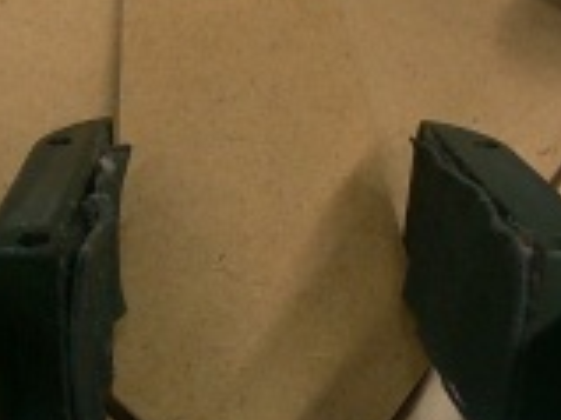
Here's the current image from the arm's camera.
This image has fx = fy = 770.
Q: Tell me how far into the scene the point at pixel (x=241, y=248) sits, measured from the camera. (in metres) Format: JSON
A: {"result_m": 0.096}
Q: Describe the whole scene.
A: Two dark gripper fingers with worn, rough-edged pads come in from the left and right sides, with nothing held between them. Behind them is a flat tan-brown board with visible edges and a soft shadow falling across it.
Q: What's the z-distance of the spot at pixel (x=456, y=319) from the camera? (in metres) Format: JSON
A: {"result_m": 0.084}
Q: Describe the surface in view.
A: It is a flat, plain tan-brown surface that looks like fibreboard or cardboard.
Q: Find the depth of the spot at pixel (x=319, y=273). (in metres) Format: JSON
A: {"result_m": 0.096}
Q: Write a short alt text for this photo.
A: Two dark gripper fingers held apart over a plain brown board.
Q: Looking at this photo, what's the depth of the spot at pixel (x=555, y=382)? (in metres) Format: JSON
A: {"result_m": 0.074}
